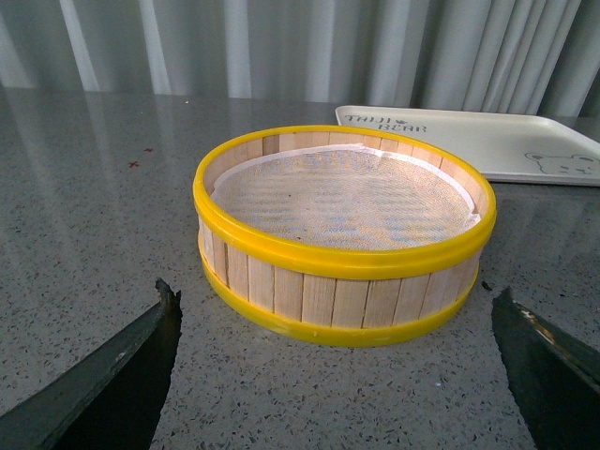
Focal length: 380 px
(1) How close are the fingertips to the round wooden steamer basket seen at (x=307, y=292), distance-wise? Reply in plain English.
Solution: 10.3 centimeters away.
